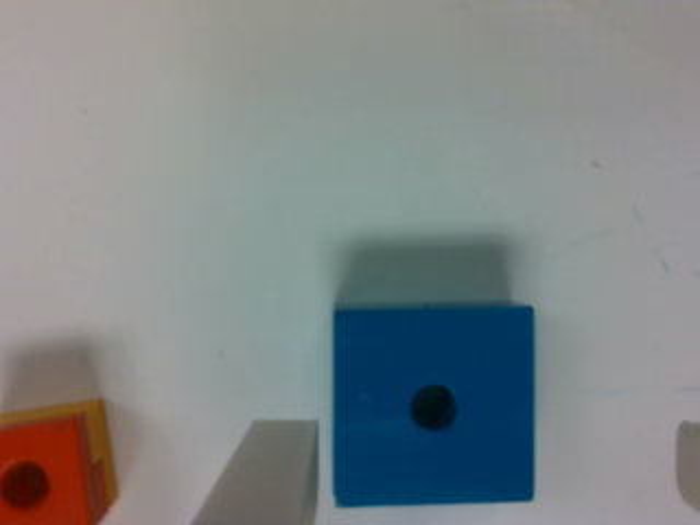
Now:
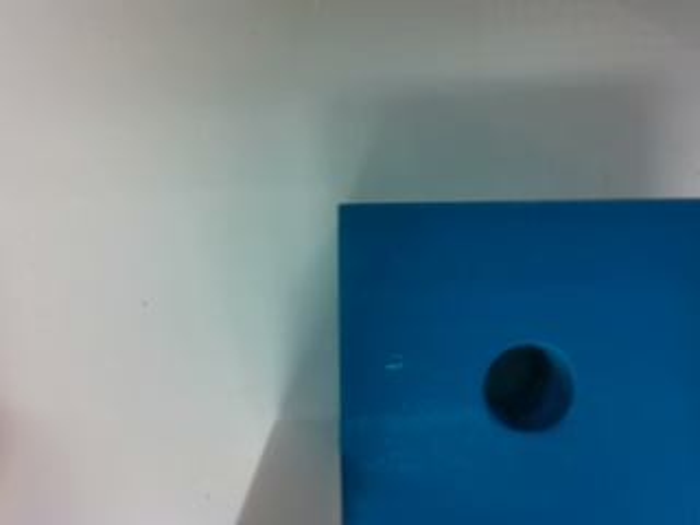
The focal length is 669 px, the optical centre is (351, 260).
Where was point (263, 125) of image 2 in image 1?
[290, 250]
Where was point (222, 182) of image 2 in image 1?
[265, 283]
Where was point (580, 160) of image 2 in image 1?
[475, 269]
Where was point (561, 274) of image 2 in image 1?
[451, 346]
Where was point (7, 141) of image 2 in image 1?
[142, 261]
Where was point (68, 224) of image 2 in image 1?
[177, 308]
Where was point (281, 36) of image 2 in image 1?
[300, 198]
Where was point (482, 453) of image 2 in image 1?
[409, 441]
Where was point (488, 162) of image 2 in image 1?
[421, 271]
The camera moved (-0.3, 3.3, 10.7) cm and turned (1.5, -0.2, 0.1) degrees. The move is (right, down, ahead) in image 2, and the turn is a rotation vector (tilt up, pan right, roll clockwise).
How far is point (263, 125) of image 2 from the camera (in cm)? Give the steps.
Same point in image 1: (290, 250)
Lens distortion: small
Corrected for the turn = (290, 250) rotated by (-1.5, 0.2, -0.1) degrees = (292, 268)
Shift in y = 268 − 125 = 143 px
Pixels from centre = 268 − 260 = 8 px
Depth = (focal length × move down − pixels from centre × move ahead) ÷ shift = (669 × 3.3 − 8 × 10.7) ÷ 143 = (2207.7 − 85.6) ÷ 143 = 2122.1 ÷ 143 = 14.8 cm
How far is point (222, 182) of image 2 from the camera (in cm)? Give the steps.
Same point in image 1: (265, 283)
Lens distortion: small
Corrected for the turn = (265, 283) rotated by (-1.5, 0.2, -0.1) degrees = (267, 301)
Shift in y = 301 − 182 = 119 px
Pixels from centre = 301 − 260 = 41 px
Depth = (focal length × move down − pixels from centre × move ahead) ÷ shift = (669 × 3.3 − 41 × 10.7) ÷ 119 = (2207.7 − 438.7) ÷ 119 = 1769 ÷ 119 = 14.9 cm
